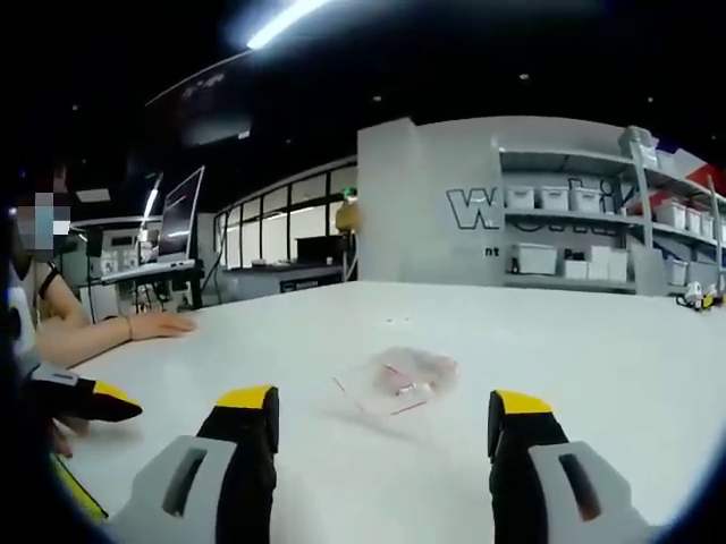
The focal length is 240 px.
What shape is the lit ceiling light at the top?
Long and thin

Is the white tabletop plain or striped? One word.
Plain

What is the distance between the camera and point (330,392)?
approximately 208 mm

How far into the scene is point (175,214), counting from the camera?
approximately 498 mm

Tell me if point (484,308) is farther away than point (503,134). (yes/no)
no

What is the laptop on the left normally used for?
It is used for computing tasks such as typing, browsing or running software.

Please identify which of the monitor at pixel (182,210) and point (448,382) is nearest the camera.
point (448,382)

